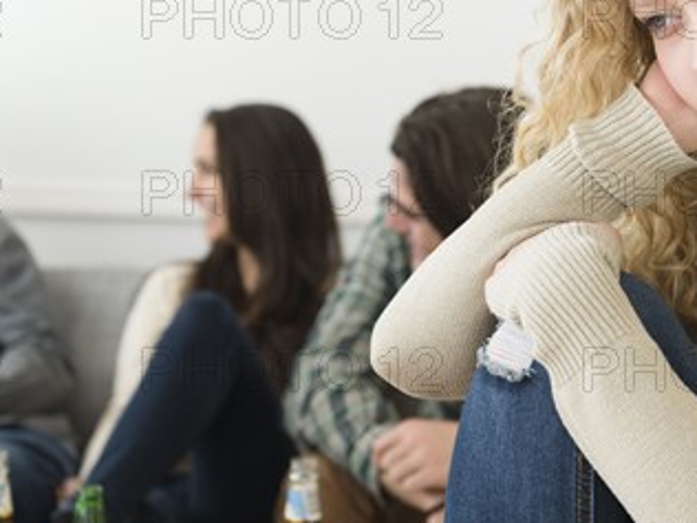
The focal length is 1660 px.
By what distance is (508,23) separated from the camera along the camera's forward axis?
290cm

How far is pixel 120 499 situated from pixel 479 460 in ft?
3.66

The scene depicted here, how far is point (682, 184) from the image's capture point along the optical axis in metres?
1.44

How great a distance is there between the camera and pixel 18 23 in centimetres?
314

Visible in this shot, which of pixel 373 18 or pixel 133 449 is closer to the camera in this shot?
pixel 133 449

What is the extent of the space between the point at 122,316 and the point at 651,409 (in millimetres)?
1906

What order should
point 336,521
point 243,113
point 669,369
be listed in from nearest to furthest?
point 669,369 → point 336,521 → point 243,113

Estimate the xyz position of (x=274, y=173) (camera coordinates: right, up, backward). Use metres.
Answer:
(-0.12, 0.14, -2.66)

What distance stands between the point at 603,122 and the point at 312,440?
3.49 feet

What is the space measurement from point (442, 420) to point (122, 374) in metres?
0.71

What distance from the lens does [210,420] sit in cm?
234

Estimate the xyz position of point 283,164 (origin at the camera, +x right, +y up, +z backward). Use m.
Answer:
(-0.10, 0.16, -2.67)

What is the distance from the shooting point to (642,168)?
1332mm

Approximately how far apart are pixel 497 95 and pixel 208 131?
1.93 ft

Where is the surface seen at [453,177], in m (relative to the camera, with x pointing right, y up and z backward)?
(0.14, 0.11, -2.27)

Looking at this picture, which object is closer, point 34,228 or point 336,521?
point 336,521

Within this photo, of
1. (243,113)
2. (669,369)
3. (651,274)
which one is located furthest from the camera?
(243,113)

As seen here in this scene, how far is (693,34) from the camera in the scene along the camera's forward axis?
4.07ft

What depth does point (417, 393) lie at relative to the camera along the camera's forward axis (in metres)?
1.42

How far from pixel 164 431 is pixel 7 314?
0.67 meters

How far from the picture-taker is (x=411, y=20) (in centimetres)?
293

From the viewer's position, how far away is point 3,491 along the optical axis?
1.69 meters
